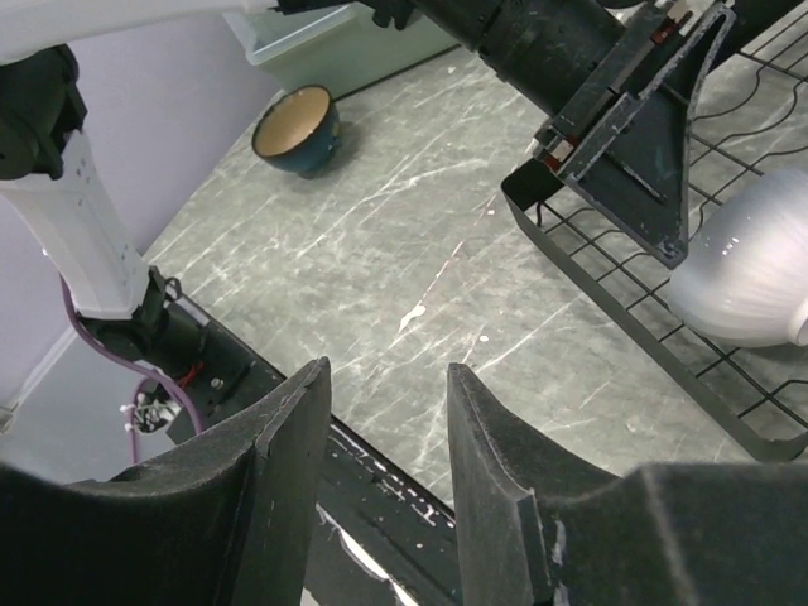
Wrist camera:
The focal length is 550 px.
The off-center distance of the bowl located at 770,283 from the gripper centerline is 0.206 m right.
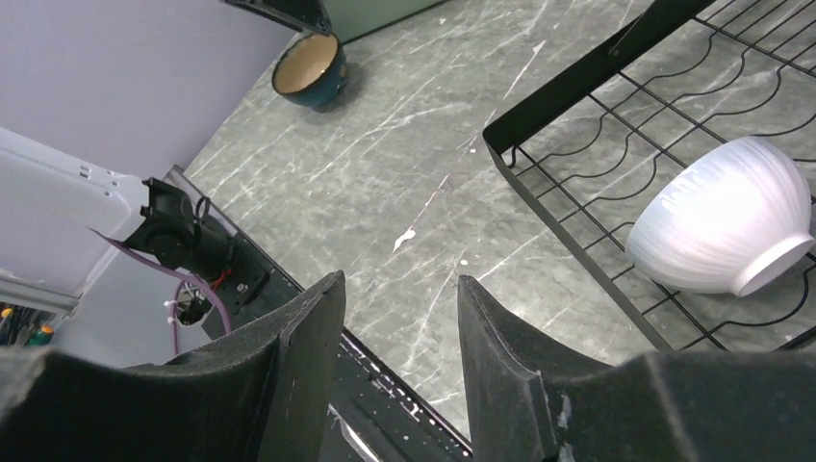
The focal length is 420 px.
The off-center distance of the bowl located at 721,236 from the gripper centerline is 0.192 m right.
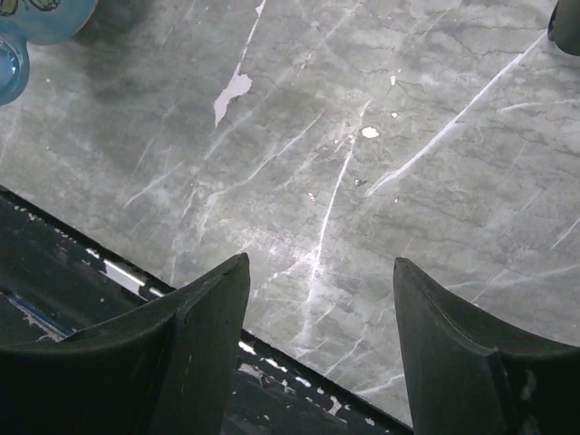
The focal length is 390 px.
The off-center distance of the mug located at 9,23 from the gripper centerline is 0.154 m left.
